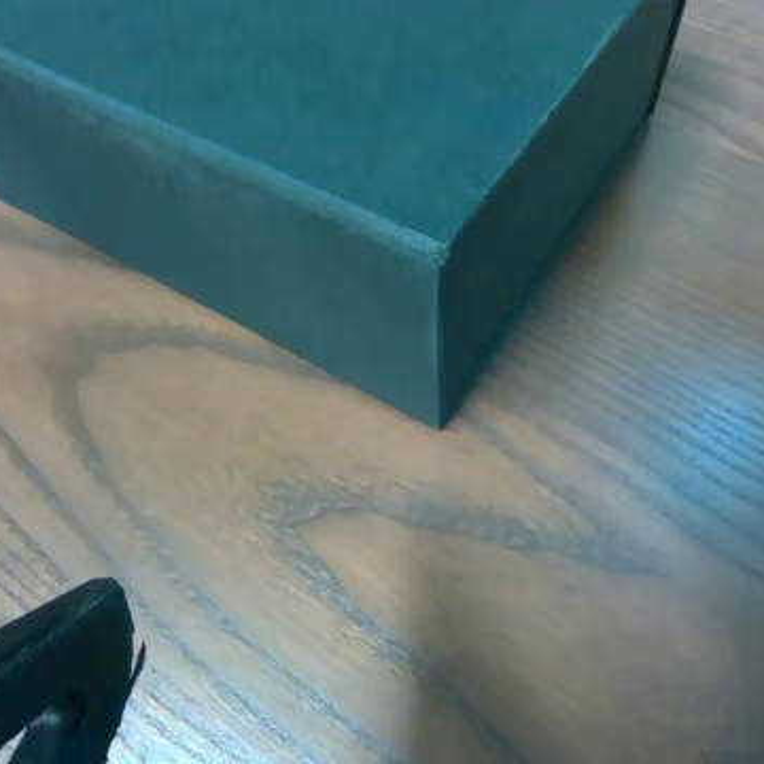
(1) how much do we shift the wrist sideways to center the fingers on the dark teal container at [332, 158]
Solution: From here, 3.0 cm to the left.
(2) In camera terms, does the TCP go up or down to point at the dark teal container?
Solution: Shift up.
(3) Along the tool's pointing axis, how far past the tip is the dark teal container?
Solution: Approximately 9.8 cm.
